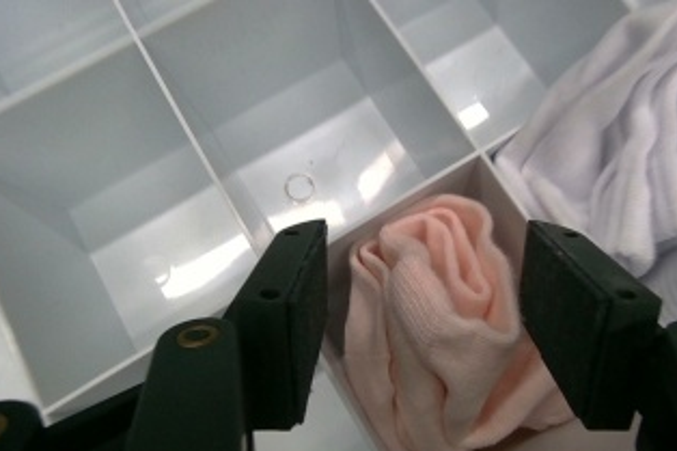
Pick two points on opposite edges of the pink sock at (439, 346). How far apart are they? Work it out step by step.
True span ≈ 5.9 cm
Edges: (388, 222), (481, 447)
Apparent span = √((481 - 388)² + (447 - 222)²) = 243 px
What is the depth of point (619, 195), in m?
0.109
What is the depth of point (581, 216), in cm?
11.6
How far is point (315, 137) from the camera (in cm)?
18.1
